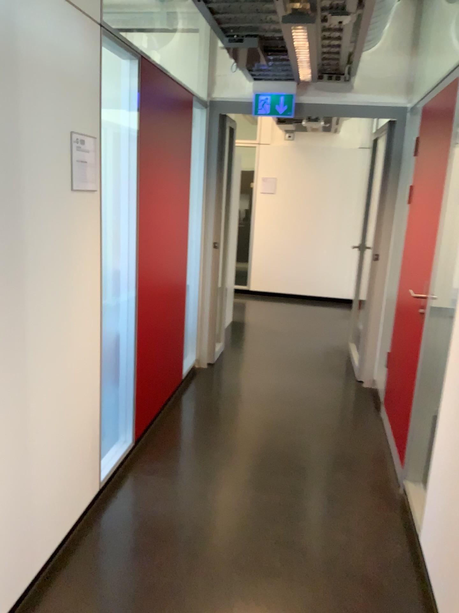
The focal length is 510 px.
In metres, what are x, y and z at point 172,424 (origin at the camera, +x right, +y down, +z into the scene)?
(-0.37, 0.81, 3.35)

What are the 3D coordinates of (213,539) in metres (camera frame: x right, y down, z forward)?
(-0.07, 1.06, 2.28)

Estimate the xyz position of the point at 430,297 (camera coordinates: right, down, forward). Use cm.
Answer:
(102, -1, 258)

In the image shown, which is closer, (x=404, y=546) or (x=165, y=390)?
(x=404, y=546)

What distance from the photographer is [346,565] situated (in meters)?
2.16

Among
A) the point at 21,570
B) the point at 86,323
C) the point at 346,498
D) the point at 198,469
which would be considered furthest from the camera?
the point at 198,469

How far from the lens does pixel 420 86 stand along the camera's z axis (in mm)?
3652

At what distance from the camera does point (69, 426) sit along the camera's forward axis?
2109 millimetres

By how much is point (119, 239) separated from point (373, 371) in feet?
7.48

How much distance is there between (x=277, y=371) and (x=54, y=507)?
261 cm

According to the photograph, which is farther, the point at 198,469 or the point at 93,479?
the point at 198,469

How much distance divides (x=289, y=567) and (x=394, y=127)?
3147 mm

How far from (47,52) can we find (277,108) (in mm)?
2470

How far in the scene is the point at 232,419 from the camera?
3471mm

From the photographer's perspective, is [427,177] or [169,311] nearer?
[427,177]

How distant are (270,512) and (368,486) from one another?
0.61 meters

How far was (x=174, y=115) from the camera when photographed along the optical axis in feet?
10.4

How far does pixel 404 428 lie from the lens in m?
2.94

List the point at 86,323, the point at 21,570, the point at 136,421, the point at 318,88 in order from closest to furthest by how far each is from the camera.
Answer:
the point at 21,570 → the point at 86,323 → the point at 136,421 → the point at 318,88

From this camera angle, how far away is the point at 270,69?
3305 millimetres

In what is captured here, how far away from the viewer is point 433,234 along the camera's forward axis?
2605mm

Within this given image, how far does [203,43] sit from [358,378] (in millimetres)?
2920

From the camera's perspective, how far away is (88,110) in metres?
2.03
